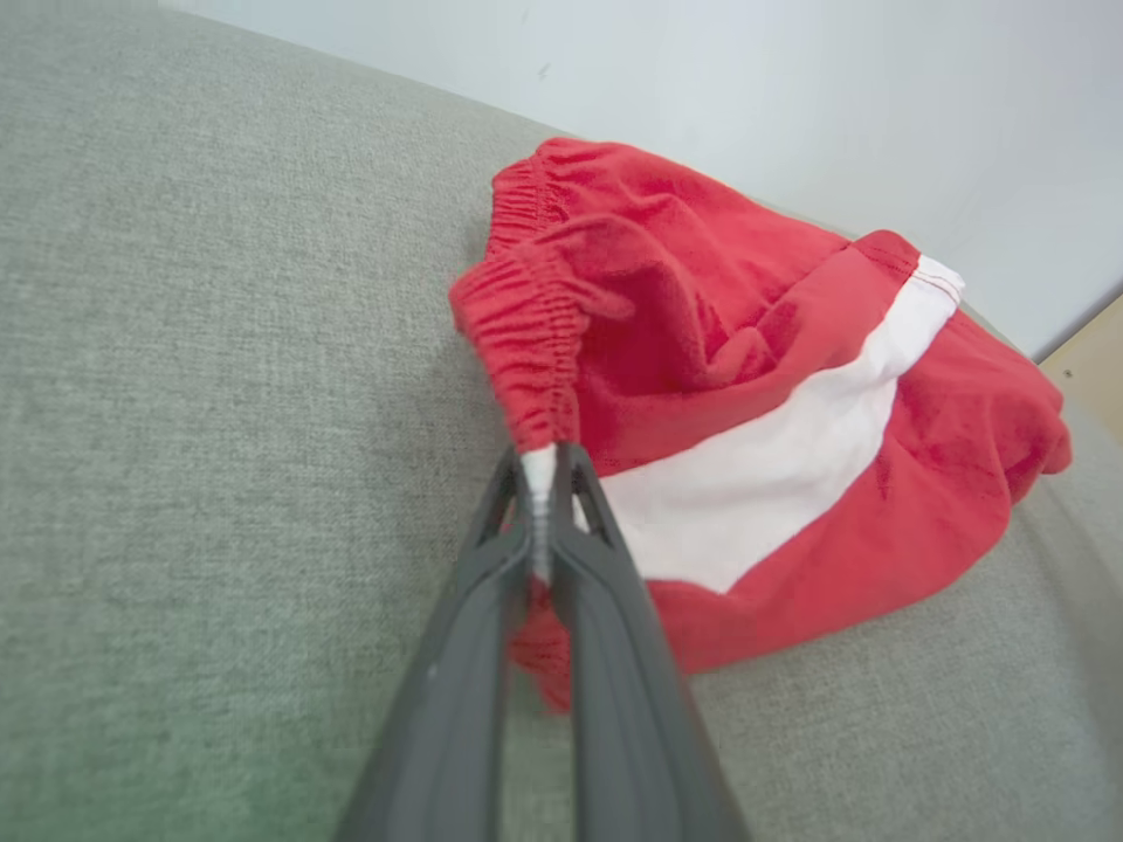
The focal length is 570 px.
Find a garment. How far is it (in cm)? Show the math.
Position in the image: (820, 434)
Edges: (579, 141), (920, 597)
Size in the image = √((920 − 579)² + (597 − 141)²) = 569 px
Real size ≈ 18.1 cm
Distance = focal length × real size / size in the image = 570 × 18.1 / 569 = 18.1 cm
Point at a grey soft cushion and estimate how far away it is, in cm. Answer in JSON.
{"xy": [144, 436], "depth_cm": 11.0}
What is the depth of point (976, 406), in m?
0.192
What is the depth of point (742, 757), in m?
0.124
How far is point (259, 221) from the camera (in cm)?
16.2
